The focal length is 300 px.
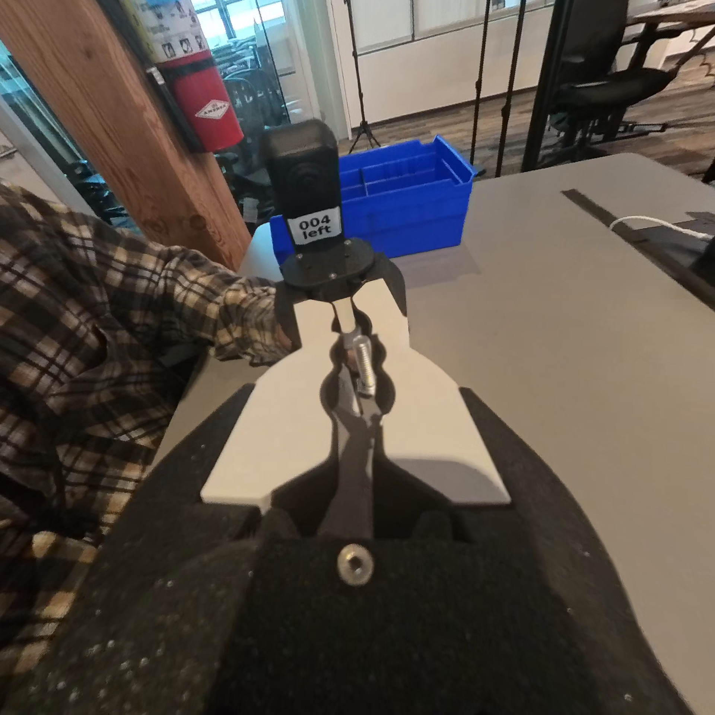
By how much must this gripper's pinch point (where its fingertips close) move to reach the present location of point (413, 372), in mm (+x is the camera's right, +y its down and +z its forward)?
(19, 15, -42)

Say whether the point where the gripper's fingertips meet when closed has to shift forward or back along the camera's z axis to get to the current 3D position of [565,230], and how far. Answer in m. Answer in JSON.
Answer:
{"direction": "forward", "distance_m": 0.300}

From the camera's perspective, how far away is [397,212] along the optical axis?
41.4 centimetres

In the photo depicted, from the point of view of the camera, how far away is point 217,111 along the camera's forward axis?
57.1cm

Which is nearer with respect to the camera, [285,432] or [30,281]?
[285,432]

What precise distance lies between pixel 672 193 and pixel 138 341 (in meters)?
0.800

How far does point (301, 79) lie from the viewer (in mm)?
3649

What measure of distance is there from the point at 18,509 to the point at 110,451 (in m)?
0.076

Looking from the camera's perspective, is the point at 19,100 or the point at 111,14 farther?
the point at 19,100

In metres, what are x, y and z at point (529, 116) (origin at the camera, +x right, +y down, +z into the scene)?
(1.900, -2.664, 3.309)

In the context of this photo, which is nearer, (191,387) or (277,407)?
(277,407)

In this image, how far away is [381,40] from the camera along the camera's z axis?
360.9cm

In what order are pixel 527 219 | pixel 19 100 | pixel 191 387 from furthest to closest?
pixel 19 100 → pixel 527 219 → pixel 191 387

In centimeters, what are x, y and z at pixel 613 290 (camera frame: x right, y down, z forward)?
(29.7, -7.7, 34.7)

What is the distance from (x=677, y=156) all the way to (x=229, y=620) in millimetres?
3456

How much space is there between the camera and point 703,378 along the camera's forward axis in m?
0.260

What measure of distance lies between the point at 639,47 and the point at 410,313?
304.2 centimetres

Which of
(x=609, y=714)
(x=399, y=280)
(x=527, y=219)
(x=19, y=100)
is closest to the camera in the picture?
(x=609, y=714)

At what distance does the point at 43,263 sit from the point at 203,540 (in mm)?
388

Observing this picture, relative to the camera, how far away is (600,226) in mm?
434

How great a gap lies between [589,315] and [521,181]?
15.19 inches

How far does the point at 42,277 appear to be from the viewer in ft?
0.956

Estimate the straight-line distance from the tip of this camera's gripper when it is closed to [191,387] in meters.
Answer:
0.306

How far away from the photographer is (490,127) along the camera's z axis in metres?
3.336

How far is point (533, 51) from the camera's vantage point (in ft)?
11.885

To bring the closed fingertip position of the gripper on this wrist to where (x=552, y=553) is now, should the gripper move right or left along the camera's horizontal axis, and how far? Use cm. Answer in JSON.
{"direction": "right", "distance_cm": 3.6}

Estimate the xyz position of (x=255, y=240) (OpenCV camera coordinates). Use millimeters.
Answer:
(-208, -238, 611)
